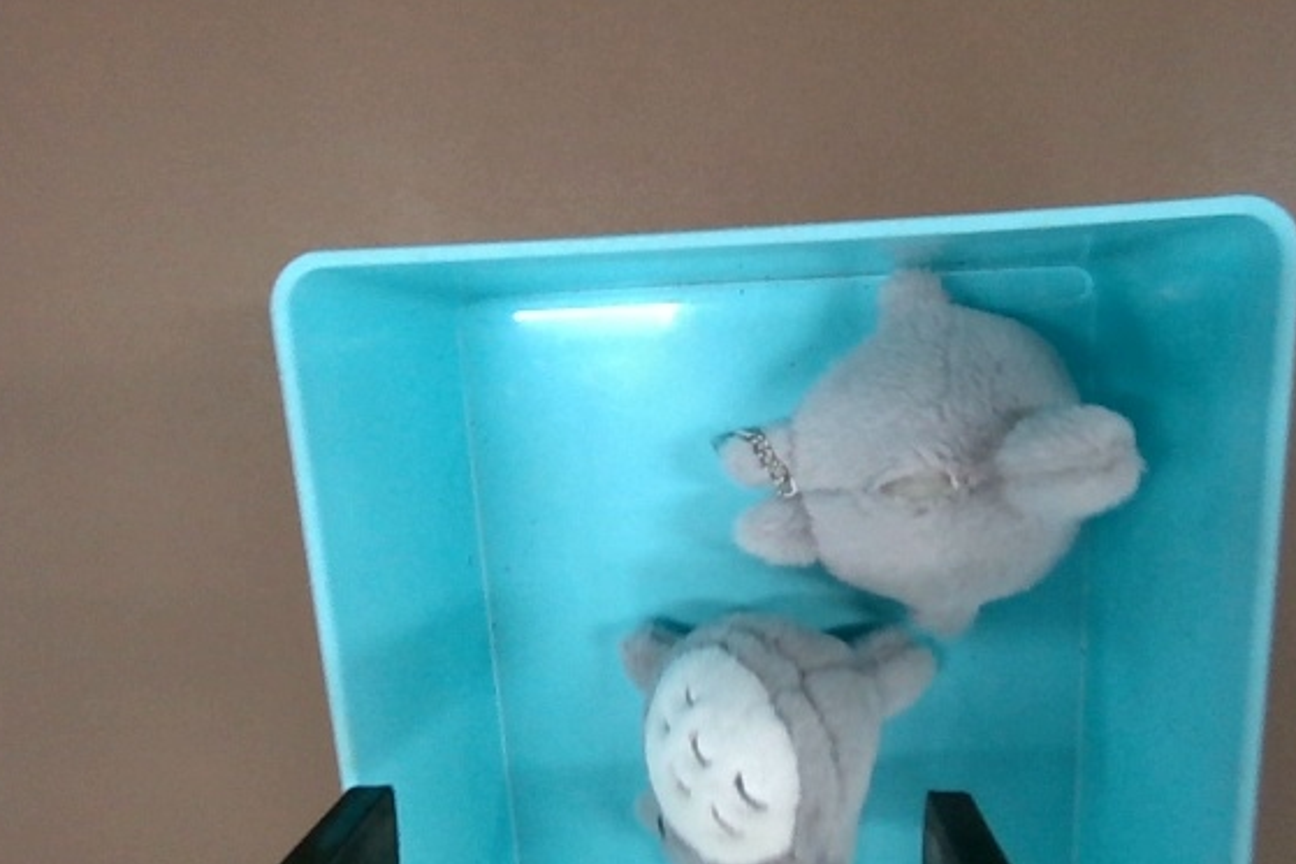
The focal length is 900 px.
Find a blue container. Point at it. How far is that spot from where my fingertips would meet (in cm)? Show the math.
Where the fingertips would meet: at (660, 842), depth ≈ 16.4 cm
Blue container: at (386, 633), depth ≈ 26.5 cm
Ahead = object depth - fingertip depth = 26.5 - 16.4 = 10.1 cm
Right of the fingertips ≈ -8.7 cm
Down from the fingertips ≈ -2.4 cm
Straight-line distance = √(ahead² + right² + down²) = √(10.1² + (-8.7)² + (-2.4)²) = 13.5 cm
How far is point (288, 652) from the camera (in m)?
0.347
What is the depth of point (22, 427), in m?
0.335
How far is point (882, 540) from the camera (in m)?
0.263
